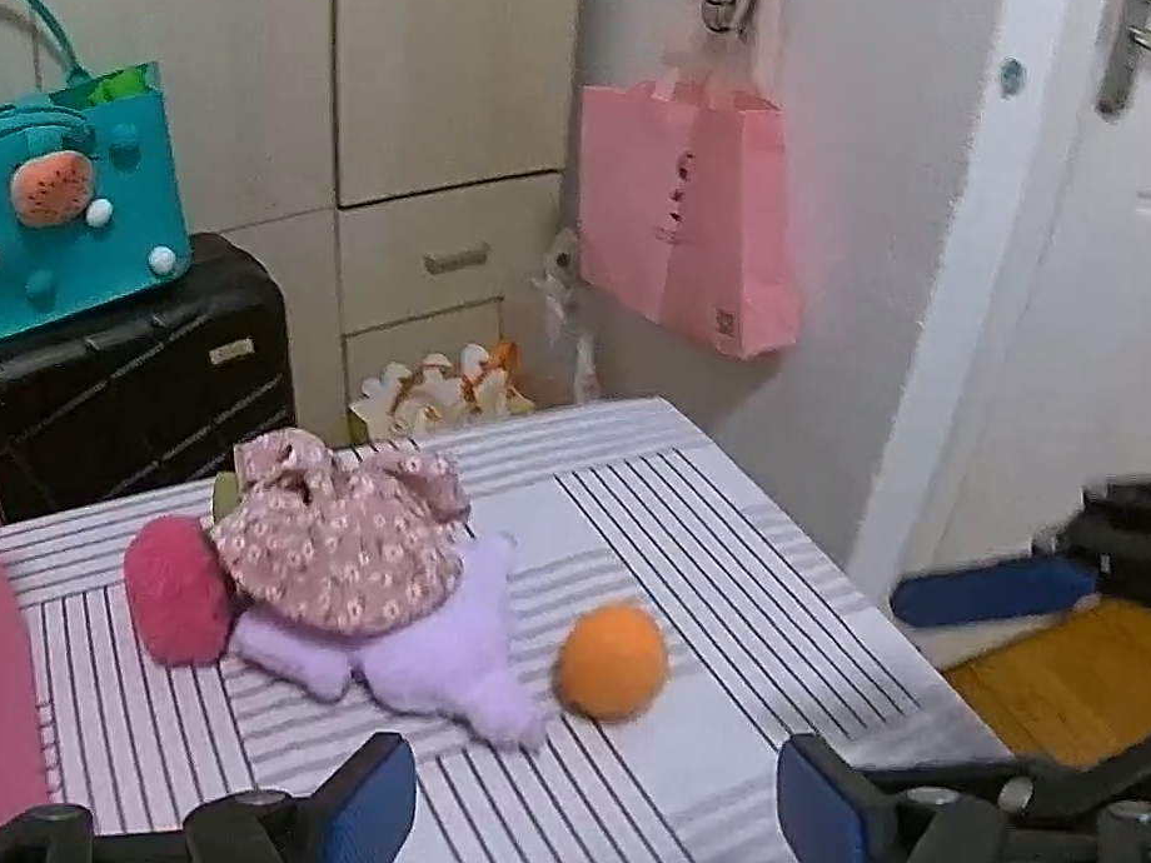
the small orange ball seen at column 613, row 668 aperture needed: 39 millimetres
